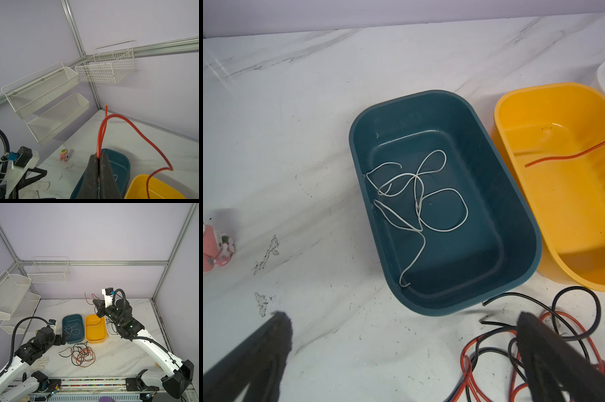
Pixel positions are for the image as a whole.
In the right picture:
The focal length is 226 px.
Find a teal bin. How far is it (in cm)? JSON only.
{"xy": [441, 307], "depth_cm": 20.8}
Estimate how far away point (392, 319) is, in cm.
25.8
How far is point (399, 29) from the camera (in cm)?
45.2
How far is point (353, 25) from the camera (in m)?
0.48
